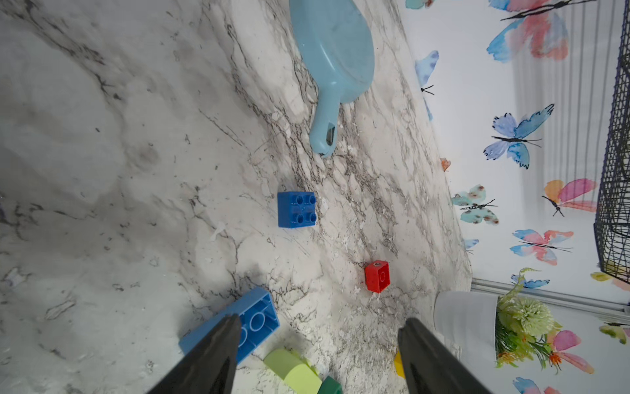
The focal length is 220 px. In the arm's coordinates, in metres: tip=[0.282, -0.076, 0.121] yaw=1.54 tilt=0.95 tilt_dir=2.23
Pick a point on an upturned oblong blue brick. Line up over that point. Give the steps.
Upturned oblong blue brick: at (260, 317)
Where the gripper would land: (213, 279)
Error right in the image ~ 0.026 m
Error up in the image ~ -0.028 m
Image right, in the arm's axes = (cos(yaw), sin(yaw)) = (cos(1.54), sin(1.54)) = (0.031, 1.000)
Image up, in the arm's axes = (-sin(yaw), cos(yaw)) = (-1.000, 0.031)
Move = error right * image right + error up * image up = 0.026 * (0.031, 1.000) + (-0.028) * (-1.000, 0.031) = (0.029, 0.025) m
Target = tip + move = (0.282, -0.076) + (0.029, 0.025) = (0.311, -0.051) m
Distance to move = sqrt(0.029**2 + 0.025**2) = 0.038 m
Lined up before moving (within 0.02 m)? 0.038 >= 0.02, so no
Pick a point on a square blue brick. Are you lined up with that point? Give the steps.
Square blue brick: at (296, 209)
Where the gripper would land: (213, 279)
Error right in the image ~ 0.063 m
Error up in the image ~ 0.050 m
Image right, in the arm's axes = (cos(yaw), sin(yaw)) = (cos(1.54), sin(1.54)) = (0.031, 1.000)
Image up, in the arm's axes = (-sin(yaw), cos(yaw)) = (-1.000, 0.031)
Move = error right * image right + error up * image up = 0.063 * (0.031, 1.000) + 0.050 * (-1.000, 0.031) = (-0.048, 0.065) m
Target = tip + move = (0.282, -0.076) + (-0.048, 0.065) = (0.234, -0.011) m
Distance to move = sqrt((-0.048)**2 + 0.065**2) = 0.081 m
Lined up (within 0.02 m)? 0.081 >= 0.02, so no
